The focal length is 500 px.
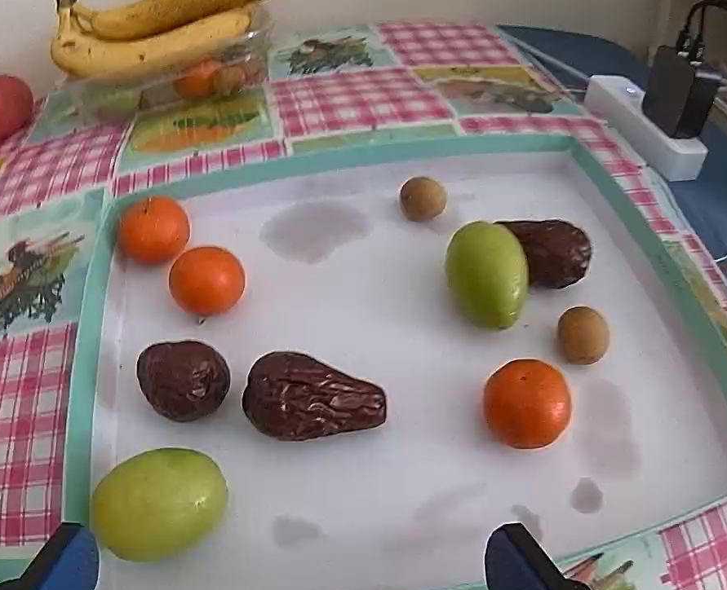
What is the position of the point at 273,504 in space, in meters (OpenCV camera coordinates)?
(-0.033, 0.079, 0.176)

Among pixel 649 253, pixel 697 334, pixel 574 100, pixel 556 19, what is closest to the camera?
pixel 697 334

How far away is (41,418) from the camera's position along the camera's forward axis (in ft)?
0.660

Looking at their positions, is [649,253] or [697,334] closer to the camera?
[697,334]

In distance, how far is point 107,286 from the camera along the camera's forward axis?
23.3 cm

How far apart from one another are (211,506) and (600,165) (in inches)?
10.98

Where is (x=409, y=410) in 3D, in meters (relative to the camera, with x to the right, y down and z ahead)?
(0.019, 0.047, 0.203)

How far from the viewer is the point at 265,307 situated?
238mm

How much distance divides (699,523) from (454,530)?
11.8 centimetres

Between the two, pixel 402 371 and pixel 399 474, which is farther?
pixel 402 371

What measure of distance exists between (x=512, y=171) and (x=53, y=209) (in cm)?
31.0

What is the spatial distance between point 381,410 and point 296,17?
46.5 centimetres

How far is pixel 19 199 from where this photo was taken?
1.033 ft

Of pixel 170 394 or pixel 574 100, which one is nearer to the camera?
pixel 170 394

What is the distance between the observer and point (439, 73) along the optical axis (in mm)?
418

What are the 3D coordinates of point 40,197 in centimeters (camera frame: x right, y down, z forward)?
(-23.2, -8.3, 31.1)

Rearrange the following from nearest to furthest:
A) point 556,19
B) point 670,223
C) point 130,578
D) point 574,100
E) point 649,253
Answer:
1. point 130,578
2. point 649,253
3. point 670,223
4. point 574,100
5. point 556,19

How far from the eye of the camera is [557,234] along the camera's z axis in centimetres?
22.9

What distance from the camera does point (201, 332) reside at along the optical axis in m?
0.229

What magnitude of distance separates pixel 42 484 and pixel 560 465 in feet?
0.744

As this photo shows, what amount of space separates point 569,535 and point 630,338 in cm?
10.8

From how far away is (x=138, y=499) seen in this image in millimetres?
142

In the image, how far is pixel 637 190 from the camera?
0.311 meters
